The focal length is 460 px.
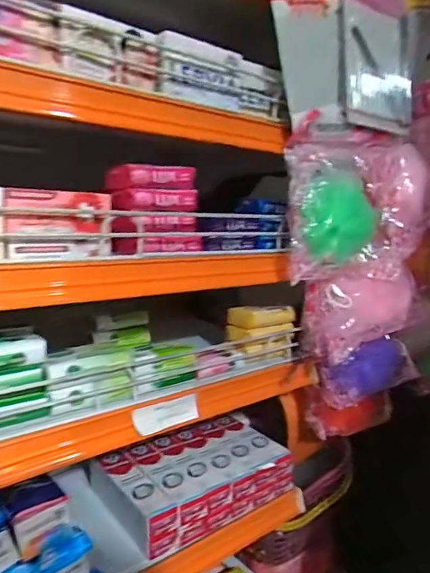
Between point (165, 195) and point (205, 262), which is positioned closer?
point (165, 195)

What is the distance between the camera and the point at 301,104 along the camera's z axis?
609 millimetres

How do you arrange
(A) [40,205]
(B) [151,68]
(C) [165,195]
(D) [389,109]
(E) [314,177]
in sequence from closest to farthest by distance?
1. (A) [40,205]
2. (B) [151,68]
3. (C) [165,195]
4. (E) [314,177]
5. (D) [389,109]

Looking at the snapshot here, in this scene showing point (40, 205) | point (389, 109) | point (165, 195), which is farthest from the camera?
point (389, 109)

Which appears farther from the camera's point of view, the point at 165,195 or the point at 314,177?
the point at 314,177

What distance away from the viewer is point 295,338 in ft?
2.057

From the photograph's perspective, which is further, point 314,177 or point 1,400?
point 314,177

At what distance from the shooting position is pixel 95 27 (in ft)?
1.239

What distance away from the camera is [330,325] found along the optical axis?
57.0cm

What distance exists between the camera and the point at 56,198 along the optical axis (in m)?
0.385

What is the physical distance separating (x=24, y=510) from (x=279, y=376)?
33.3 cm

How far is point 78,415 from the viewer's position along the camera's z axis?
43.7 cm

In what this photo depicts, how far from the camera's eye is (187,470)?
1.982ft

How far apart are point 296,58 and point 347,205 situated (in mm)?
230

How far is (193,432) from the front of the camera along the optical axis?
704 millimetres

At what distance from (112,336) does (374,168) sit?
1.253 ft

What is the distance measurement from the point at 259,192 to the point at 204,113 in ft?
1.329

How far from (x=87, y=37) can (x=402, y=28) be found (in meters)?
0.431

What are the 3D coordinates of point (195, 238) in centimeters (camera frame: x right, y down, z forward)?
(-2.1, -5.2, 50.3)

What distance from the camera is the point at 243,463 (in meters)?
0.630

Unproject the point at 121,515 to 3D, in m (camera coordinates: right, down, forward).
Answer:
(-0.117, 0.288, 0.574)

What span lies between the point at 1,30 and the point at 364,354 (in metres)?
0.532

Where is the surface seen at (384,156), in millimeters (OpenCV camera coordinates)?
(203, -156, 549)
